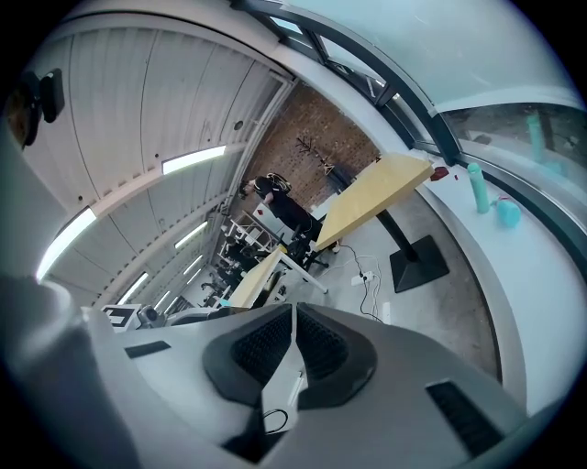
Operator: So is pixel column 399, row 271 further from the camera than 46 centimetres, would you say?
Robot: Yes.
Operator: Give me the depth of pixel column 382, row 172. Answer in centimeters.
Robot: 63 centimetres.
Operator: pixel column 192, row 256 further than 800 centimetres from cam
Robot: No.
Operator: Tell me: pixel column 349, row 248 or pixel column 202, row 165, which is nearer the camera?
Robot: Pixel column 349, row 248.
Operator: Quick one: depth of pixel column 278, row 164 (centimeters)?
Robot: 314 centimetres.
